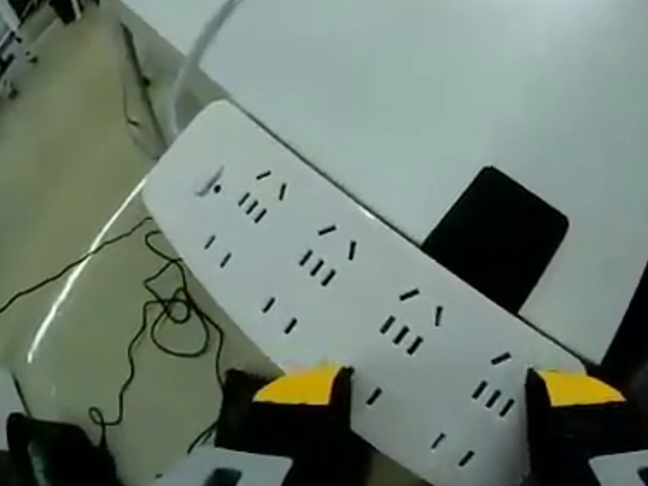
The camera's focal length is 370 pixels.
Operator: how far away is pixel (258, 57) from the camera in this shot
Reply in plain English.
Robot: From the lens, pixel (258, 57) is about 8.4 in away.
Operator: What is the depth value of the black rectangle? Reply in plain English.
Robot: The black rectangle is at a depth of 5.6 in.
Operator: Point to a white power strip.
Robot: (341, 291)
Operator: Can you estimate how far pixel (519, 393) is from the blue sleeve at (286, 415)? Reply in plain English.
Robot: No blue sleeve in view, so I can't say.
Operator: Give the pixel coordinates of a white bench.
Robot: (510, 14)
